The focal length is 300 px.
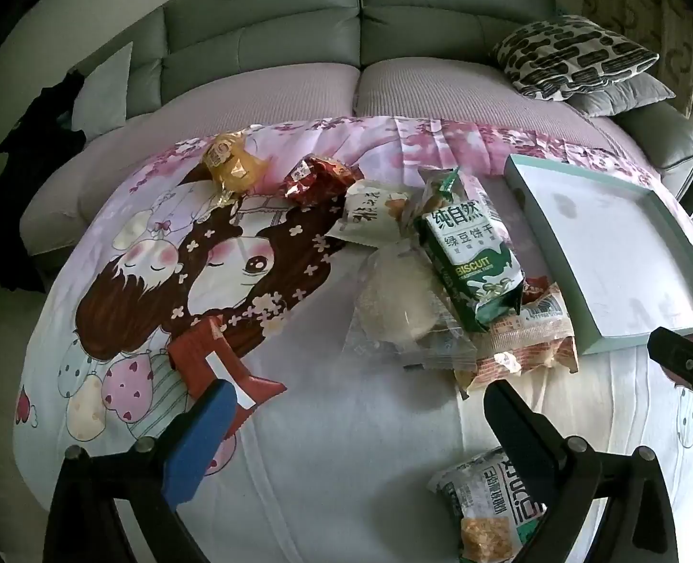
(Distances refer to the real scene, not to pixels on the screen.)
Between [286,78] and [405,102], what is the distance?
1.275 feet

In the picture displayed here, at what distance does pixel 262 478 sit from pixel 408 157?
0.344 metres

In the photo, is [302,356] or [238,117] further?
[238,117]

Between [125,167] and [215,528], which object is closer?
[215,528]

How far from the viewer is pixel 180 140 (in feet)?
1.564

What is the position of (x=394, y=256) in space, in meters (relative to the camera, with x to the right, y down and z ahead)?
(0.028, -0.015, 0.172)

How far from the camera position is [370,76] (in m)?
0.653

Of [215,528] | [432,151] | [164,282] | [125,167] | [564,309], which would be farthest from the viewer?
[125,167]

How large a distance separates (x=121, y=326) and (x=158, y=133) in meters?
0.578

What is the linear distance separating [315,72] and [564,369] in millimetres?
859

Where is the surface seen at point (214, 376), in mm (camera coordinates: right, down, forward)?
(-84, 58, 164)

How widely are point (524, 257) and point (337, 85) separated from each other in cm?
62.3

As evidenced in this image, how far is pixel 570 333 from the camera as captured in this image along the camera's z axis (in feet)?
0.474

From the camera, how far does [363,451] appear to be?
0.153 meters

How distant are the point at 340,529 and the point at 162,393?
0.159 metres

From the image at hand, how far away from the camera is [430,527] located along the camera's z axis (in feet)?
0.389

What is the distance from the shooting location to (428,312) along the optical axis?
15.1 cm

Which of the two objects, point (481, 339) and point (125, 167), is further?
point (125, 167)

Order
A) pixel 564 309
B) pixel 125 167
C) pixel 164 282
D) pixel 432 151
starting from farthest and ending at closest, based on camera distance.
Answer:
pixel 125 167 → pixel 432 151 → pixel 164 282 → pixel 564 309

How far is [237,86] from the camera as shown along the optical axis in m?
0.654

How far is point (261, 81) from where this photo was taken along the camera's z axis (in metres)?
0.657

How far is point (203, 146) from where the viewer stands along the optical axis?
0.404 metres

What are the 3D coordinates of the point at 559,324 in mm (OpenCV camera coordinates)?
(132, 25, 147)
